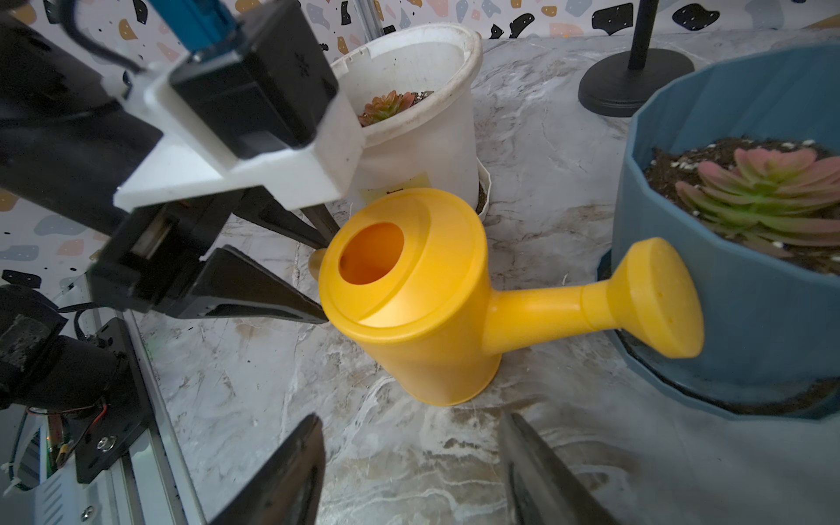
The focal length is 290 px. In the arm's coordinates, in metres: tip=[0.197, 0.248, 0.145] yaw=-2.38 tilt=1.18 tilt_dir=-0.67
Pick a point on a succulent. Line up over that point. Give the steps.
Succulent: pixel (759, 199)
Spot straight below the gripper: (478, 478)
Error right in the image ≈ 0.160 m
Error up in the image ≈ 0.091 m
Image right, in the arm's axes = (cos(yaw), sin(yaw)) = (cos(-2.38), sin(-2.38)) = (-0.724, -0.690)
Image up, in the arm's axes = (-sin(yaw), cos(yaw)) = (0.690, -0.724)
Move = error right × image right + error up × image up = 0.160 × (-0.724, -0.690) + 0.091 × (0.690, -0.724) = (-0.053, -0.176) m
New position = tip + move = (0.197, 0.248) + (-0.053, -0.176) = (0.144, 0.072) m
Length of the move = √((-0.053)² + (-0.176)²) = 0.184 m
Lined up to begin with (within 0.02 m)? 0.184 ≥ 0.02, so no
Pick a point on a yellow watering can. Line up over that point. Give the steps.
Yellow watering can: pixel (409, 298)
Spot straight below the gripper: (478, 478)
Error right in the image ≈ -0.005 m
Error up in the image ≈ 0.052 m
Image right, in the arm's axes = (cos(yaw), sin(yaw)) = (cos(-2.38), sin(-2.38)) = (-0.724, -0.690)
Image up, in the arm's axes = (-sin(yaw), cos(yaw)) = (0.690, -0.724)
Move = error right × image right + error up × image up = -0.005 × (-0.724, -0.690) + 0.052 × (0.690, -0.724) = (0.039, -0.034) m
New position = tip + move = (0.197, 0.248) + (0.039, -0.034) = (0.236, 0.214) m
Length of the move = √(0.039² + (-0.034)²) = 0.052 m
Lined up to begin with (within 0.02 m)? 0.052 ≥ 0.02, so no
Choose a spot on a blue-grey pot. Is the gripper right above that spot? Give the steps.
Blue-grey pot: pixel (710, 106)
Spot straight below the gripper: (478, 478)
Error right in the image ≈ 0.168 m
Error up in the image ≈ 0.151 m
Image right, in the arm's axes = (cos(yaw), sin(yaw)) = (cos(-2.38), sin(-2.38)) = (-0.724, -0.690)
Image up, in the arm's axes = (-sin(yaw), cos(yaw)) = (0.690, -0.724)
Move = error right × image right + error up × image up = 0.168 × (-0.724, -0.690) + 0.151 × (0.690, -0.724) = (-0.017, -0.225) m
New position = tip + move = (0.197, 0.248) + (-0.017, -0.225) = (0.180, 0.023) m
Length of the move = √((-0.017)² + (-0.225)²) = 0.226 m
Lined up (within 0.02 m)? 0.226 ≥ 0.02, so no
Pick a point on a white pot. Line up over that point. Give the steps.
White pot: pixel (418, 152)
Spot straight below the gripper: (478, 478)
Error right in the image ≈ -0.004 m
Error up in the image ≈ 0.175 m
Image right, in the arm's axes = (cos(yaw), sin(yaw)) = (cos(-2.38), sin(-2.38)) = (-0.724, -0.690)
Image up, in the arm's axes = (-sin(yaw), cos(yaw)) = (0.690, -0.724)
Move = error right × image right + error up × image up = -0.004 × (-0.724, -0.690) + 0.175 × (0.690, -0.724) = (0.124, -0.124) m
New position = tip + move = (0.197, 0.248) + (0.124, -0.124) = (0.321, 0.124) m
Length of the move = √(0.124² + (-0.124)²) = 0.175 m
Lined up to begin with (within 0.02 m)? 0.175 ≥ 0.02, so no
